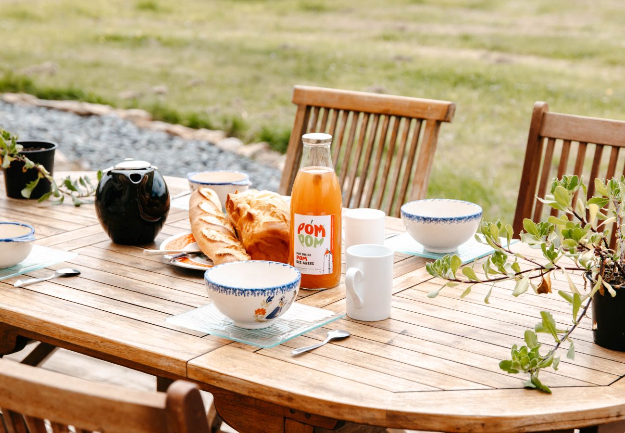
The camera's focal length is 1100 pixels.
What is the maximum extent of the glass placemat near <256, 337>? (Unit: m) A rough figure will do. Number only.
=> 0.3
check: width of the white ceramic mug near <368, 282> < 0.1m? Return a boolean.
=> true
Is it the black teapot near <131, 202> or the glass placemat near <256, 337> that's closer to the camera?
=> glass placemat
